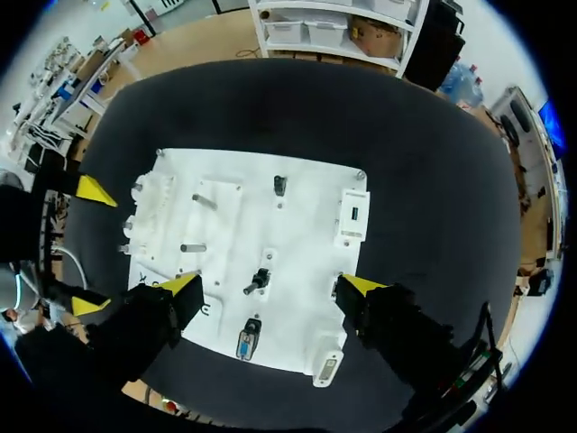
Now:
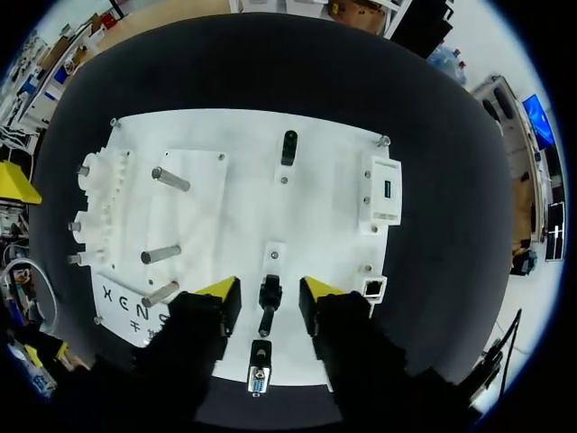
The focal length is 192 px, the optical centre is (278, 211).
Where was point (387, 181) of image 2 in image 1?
[354, 208]
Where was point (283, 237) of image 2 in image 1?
[276, 245]
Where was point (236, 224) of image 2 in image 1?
[246, 234]
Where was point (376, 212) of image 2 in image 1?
[344, 230]
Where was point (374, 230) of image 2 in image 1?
[346, 244]
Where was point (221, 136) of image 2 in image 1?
[239, 172]
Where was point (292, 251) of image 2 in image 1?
[282, 255]
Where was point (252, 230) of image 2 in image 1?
[256, 239]
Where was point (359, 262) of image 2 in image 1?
[334, 268]
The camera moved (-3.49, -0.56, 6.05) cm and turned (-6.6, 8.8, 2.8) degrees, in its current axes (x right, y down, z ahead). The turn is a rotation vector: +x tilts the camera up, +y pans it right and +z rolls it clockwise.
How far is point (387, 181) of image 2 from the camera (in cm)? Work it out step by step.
Same point in image 1: (354, 208)
Lens distortion: too large to triangulate
Depth by eye ≈ 12.5 cm
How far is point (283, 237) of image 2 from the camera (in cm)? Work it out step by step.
Same point in image 1: (276, 245)
Lens distortion: small
Without the rotation = (276, 245) rotated by (6.6, -8.8, -2.8) degrees = (248, 224)
Parallax in x = 248 - 283 = -35 px
Pixels from centre = 248 - 278 = -30 px
Depth = (focal length × move right - pixels from centre × move ahead) / parallax = (192 × (-3.49) - (-30) × 6.05) / (-35) = (-670.08 - (-181.5)) / (-35) = -488.58 / (-35) = 14.0 cm
